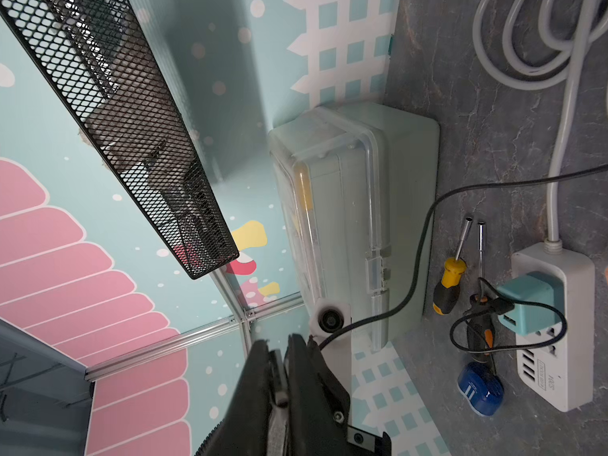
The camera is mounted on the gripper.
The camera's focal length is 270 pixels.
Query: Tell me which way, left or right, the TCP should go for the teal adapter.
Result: right
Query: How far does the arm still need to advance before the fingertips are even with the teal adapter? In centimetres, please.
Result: 12.5
